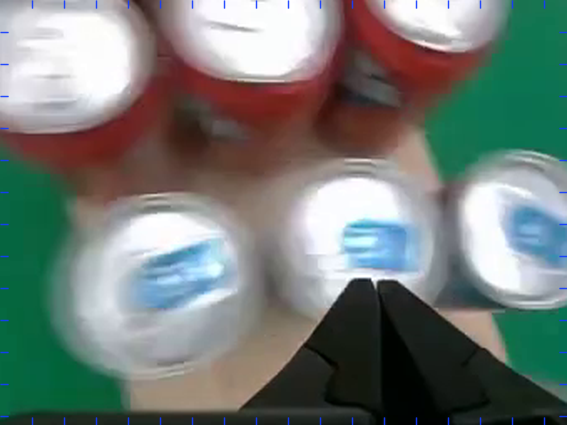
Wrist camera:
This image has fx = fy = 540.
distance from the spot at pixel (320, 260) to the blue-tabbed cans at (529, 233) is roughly three inches
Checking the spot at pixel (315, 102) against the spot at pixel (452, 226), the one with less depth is the spot at pixel (452, 226).
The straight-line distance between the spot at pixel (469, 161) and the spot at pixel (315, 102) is eight inches.
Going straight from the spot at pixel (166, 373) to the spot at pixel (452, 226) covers four inches.
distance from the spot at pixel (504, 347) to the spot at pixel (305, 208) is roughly ten inches
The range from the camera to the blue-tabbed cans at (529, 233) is six inches.
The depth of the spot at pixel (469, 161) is fourteen inches.
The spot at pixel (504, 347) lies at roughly fourteen inches from the camera.
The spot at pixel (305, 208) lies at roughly six inches from the camera.
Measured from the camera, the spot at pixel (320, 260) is six inches away.
